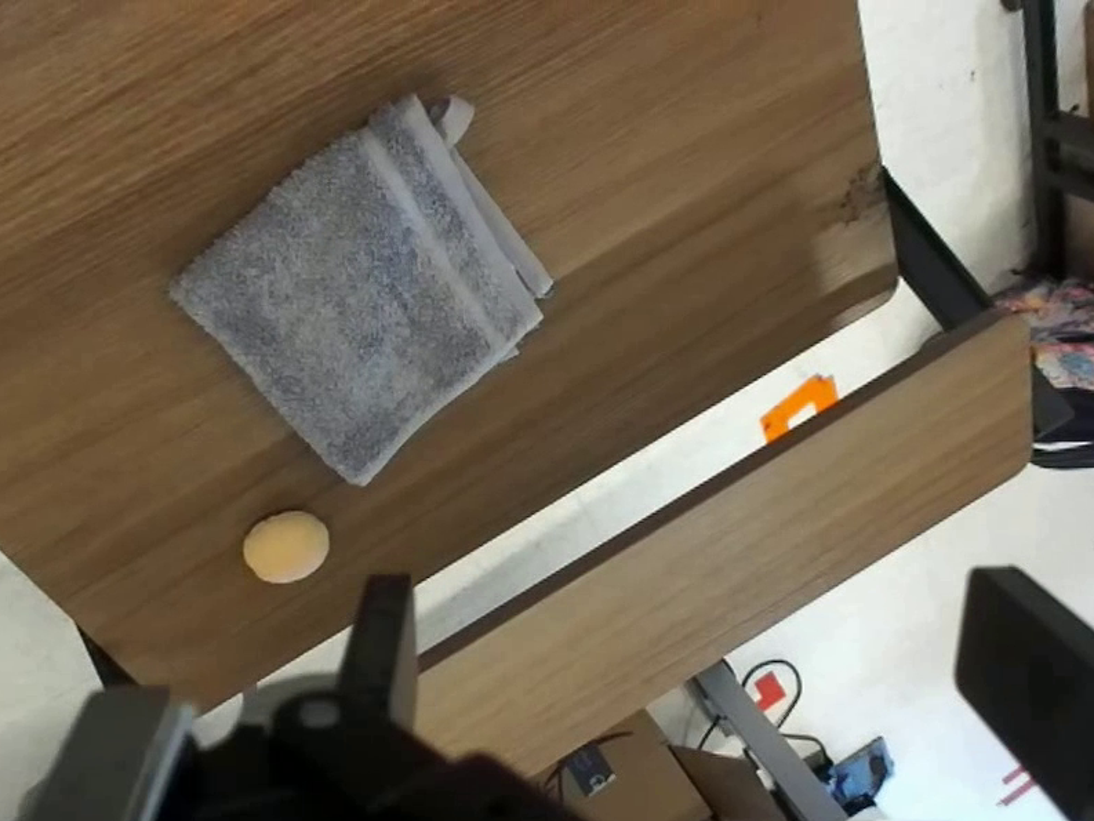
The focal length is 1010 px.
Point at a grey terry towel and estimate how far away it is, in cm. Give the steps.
Position in the image: (366, 291)
Endpoints: (260, 389), (483, 190)
Size in the image = √((483 - 260)² + (389 - 190)²) = 299 px
Physical size ≈ 17.5 cm
Depth = focal length × physical size / size in the image = 1010 × 17.5 / 299 = 59.1 cm
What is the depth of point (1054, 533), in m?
2.227
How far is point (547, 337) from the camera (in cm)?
66.5
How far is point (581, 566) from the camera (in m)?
0.617
